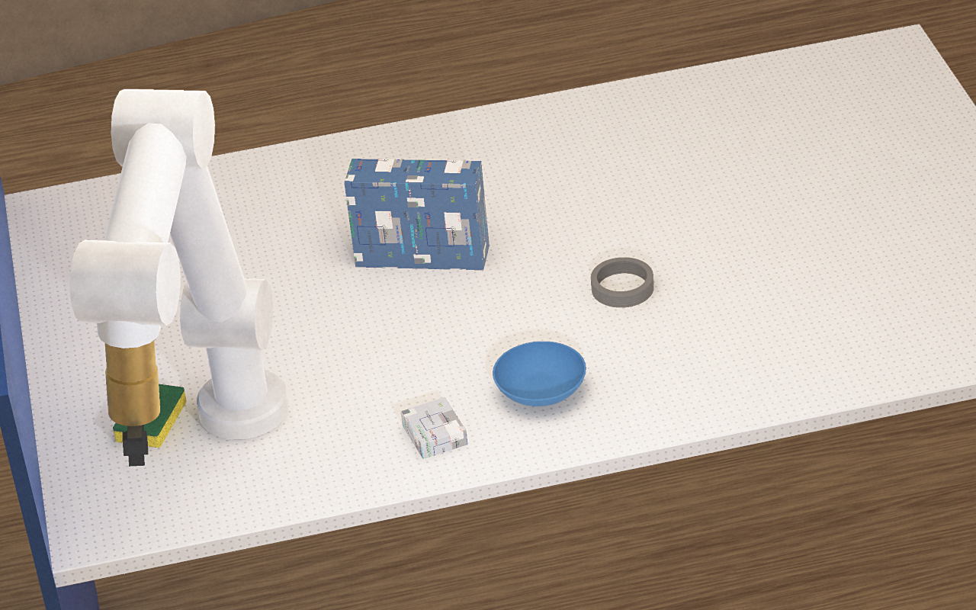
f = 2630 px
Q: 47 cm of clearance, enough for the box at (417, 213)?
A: yep
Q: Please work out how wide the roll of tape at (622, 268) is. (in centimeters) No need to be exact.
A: around 9 cm
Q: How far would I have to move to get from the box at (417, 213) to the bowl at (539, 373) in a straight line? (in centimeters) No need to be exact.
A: around 34 cm
